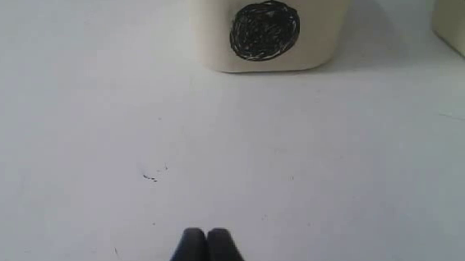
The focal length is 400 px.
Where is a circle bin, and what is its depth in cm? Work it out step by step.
Position in the image: (268, 53)
Edge pixels: (191, 21), (342, 21)
Size in pixels = 342 − 191 = 151 px
True size ≈ 13.8 cm
Depth = focal length × true size / size in pixels = 400 × 13.8 / 151 = 36.6 cm
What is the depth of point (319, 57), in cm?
39.3
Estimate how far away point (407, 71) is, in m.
0.397
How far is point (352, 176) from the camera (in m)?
0.295
